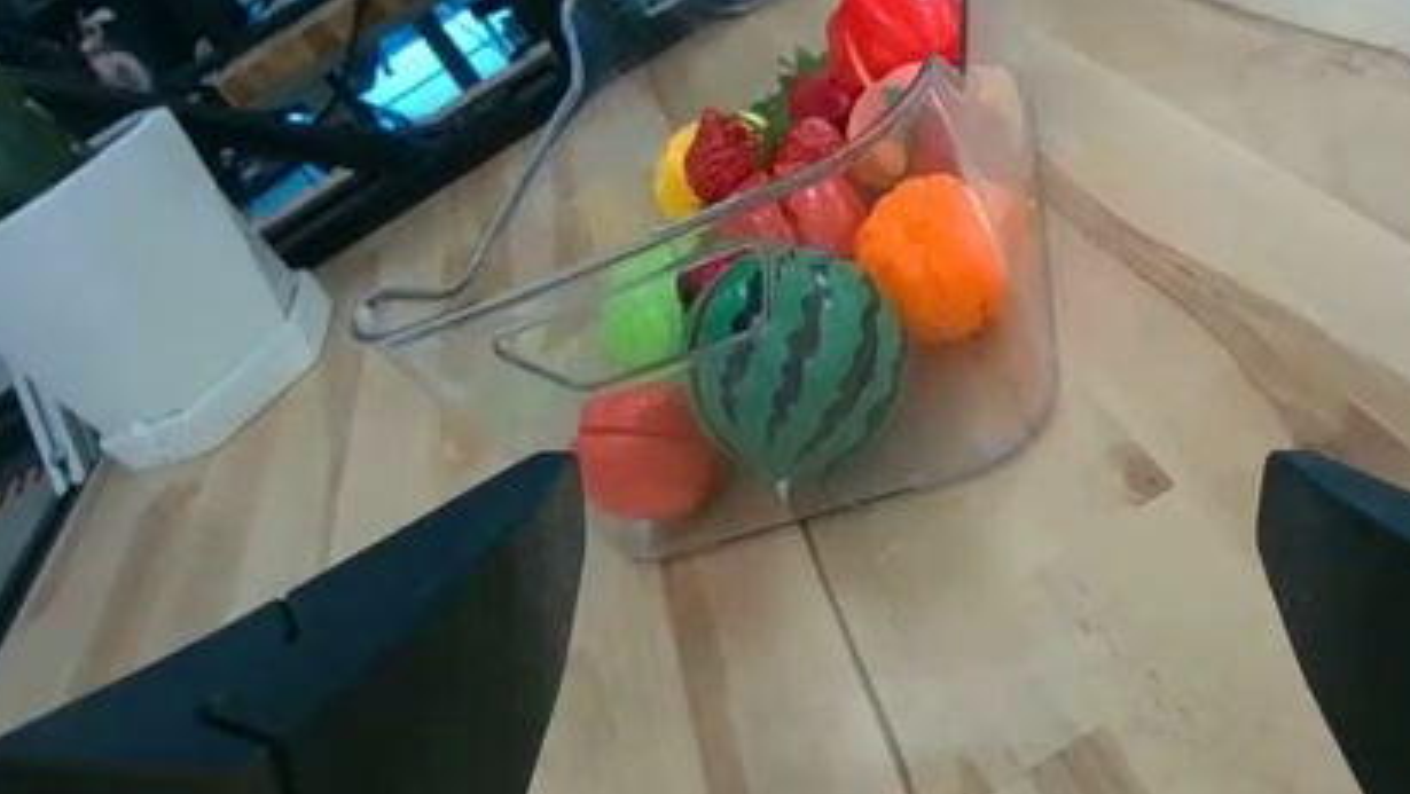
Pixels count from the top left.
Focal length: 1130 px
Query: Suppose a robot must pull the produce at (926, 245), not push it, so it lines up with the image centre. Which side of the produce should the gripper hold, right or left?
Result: left
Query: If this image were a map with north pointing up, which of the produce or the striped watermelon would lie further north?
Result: the produce
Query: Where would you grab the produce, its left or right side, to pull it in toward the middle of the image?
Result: left
